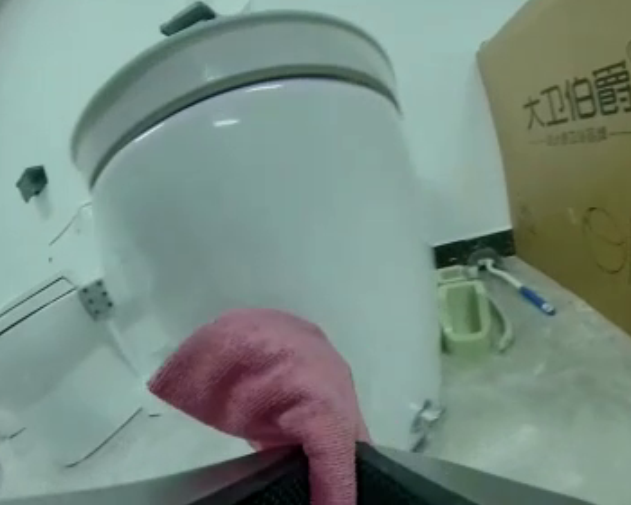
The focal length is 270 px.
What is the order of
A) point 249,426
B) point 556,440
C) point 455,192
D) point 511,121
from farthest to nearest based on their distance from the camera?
1. point 455,192
2. point 511,121
3. point 556,440
4. point 249,426

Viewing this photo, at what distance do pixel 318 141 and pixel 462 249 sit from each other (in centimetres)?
83.2

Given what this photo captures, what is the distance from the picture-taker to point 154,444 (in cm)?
49.3

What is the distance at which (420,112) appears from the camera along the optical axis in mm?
778

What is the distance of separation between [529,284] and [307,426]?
2.564 ft

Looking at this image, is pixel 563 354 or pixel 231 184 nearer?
pixel 231 184

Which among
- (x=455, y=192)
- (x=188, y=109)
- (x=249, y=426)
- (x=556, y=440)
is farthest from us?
(x=455, y=192)

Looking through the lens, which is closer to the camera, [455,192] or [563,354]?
[563,354]

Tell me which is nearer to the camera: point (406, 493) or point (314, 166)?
point (406, 493)

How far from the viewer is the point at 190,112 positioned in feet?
0.503

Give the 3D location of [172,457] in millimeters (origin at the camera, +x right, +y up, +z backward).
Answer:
(-315, -407, -438)

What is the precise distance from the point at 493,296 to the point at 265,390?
0.707 m

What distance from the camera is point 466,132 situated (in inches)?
30.04

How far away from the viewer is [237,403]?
0.299 ft

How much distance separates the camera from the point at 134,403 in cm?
66.5

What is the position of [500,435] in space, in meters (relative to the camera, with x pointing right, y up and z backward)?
(0.255, -0.240, -0.269)

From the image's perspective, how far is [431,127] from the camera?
78.2 cm

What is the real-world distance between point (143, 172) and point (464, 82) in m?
0.912

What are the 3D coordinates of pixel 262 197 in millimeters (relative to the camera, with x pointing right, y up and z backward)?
(-31, 33, -165)

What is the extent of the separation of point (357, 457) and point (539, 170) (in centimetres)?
76.3

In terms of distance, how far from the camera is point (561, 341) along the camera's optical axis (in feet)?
1.243

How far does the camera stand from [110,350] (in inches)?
26.62

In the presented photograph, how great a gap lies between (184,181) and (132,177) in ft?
0.128
